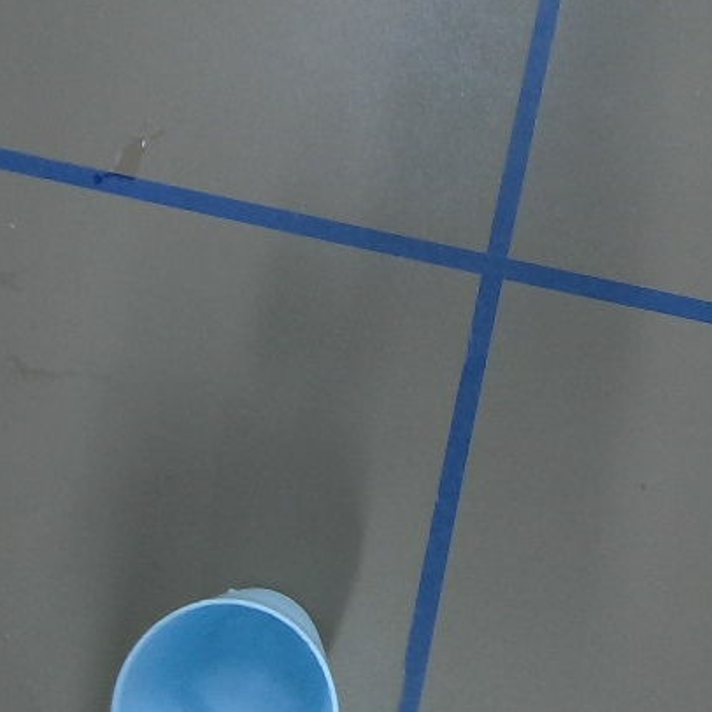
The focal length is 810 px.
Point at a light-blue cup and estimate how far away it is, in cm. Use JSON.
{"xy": [230, 672], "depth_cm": 34.5}
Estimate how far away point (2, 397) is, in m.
0.378
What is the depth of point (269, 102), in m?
0.399
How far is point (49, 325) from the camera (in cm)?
38.3
